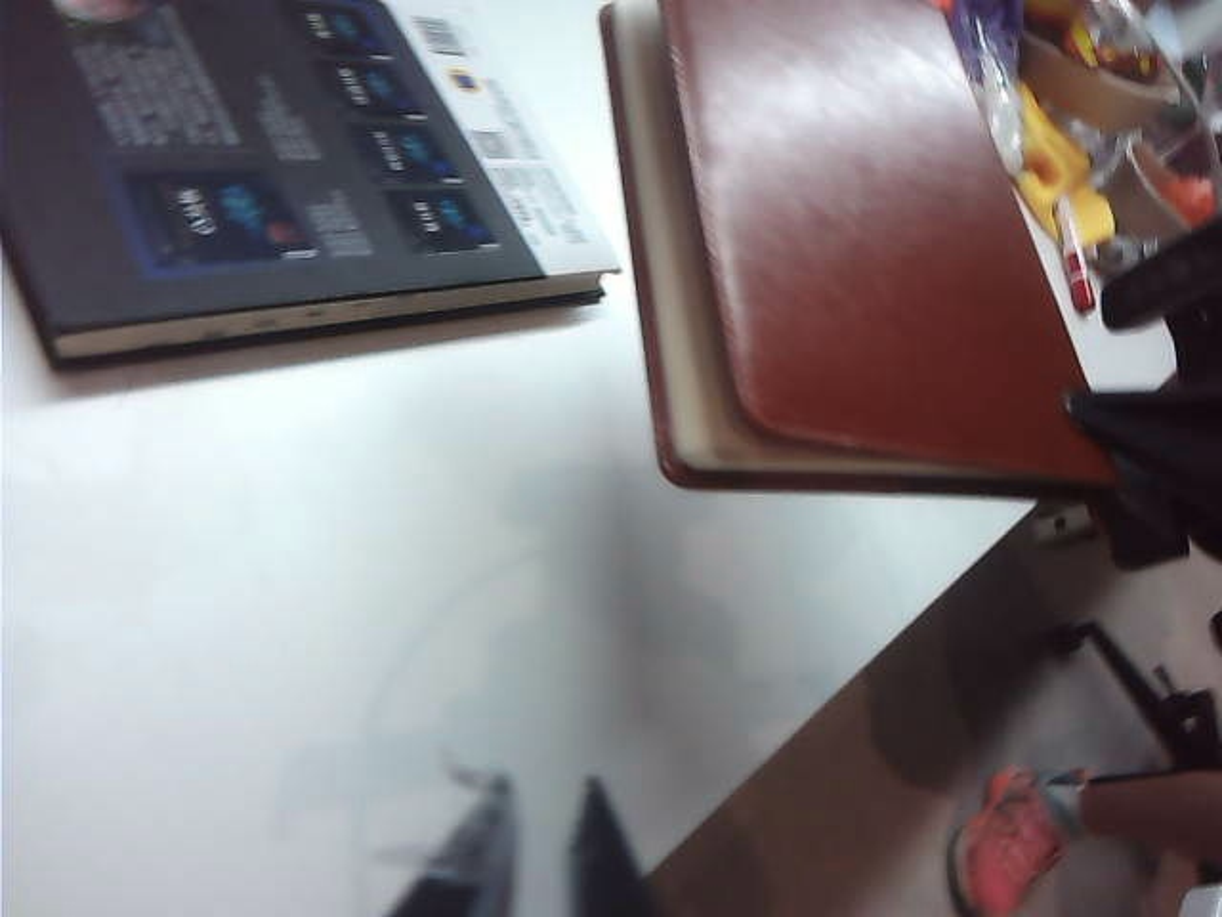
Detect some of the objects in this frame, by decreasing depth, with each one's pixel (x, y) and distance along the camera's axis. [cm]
1. pink sneaker: [1014, 839], 134.2 cm
2. yellow plastic object: [1079, 44], 82.6 cm
3. yellow plastic object: [1054, 167], 80.9 cm
4. dark hardcover book: [174, 172], 31.3 cm

